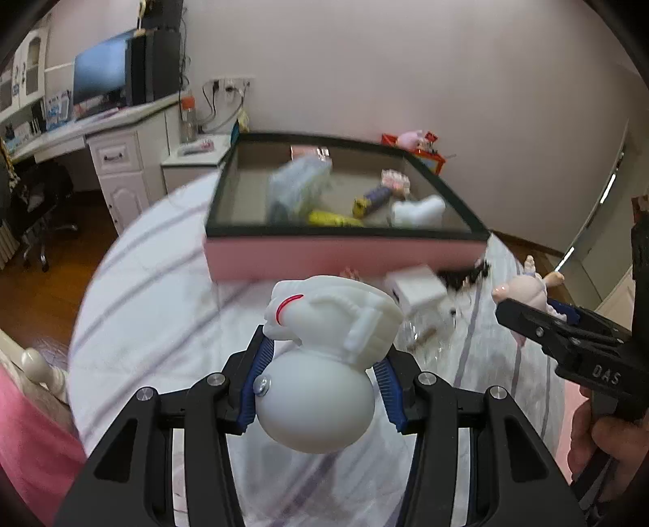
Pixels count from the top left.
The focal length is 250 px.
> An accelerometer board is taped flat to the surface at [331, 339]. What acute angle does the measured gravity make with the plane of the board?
62 deg
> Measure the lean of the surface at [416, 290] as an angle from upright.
88 deg
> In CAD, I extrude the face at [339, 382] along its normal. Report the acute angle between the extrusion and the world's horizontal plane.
77 deg
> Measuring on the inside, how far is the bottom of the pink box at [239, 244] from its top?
2 inches
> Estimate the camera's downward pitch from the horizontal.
44 deg
